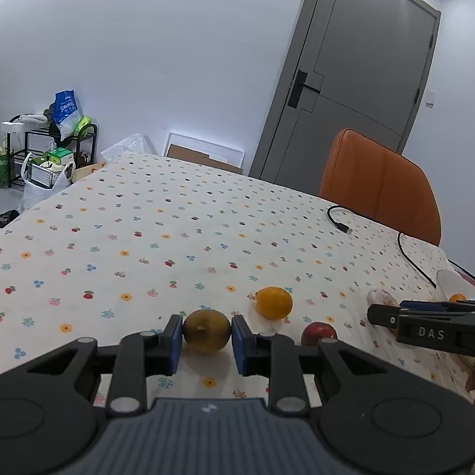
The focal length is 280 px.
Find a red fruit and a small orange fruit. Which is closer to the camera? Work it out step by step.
Red fruit: pixel (316, 331), depth ≈ 17.4 cm
Small orange fruit: pixel (273, 302), depth ≈ 19.6 cm
Depths: 17.4 < 19.6
Answer: red fruit
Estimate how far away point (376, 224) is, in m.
0.481
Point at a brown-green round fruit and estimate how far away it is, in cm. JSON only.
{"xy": [206, 329], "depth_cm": 14.6}
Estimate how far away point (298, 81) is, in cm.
132.0
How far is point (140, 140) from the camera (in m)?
1.461
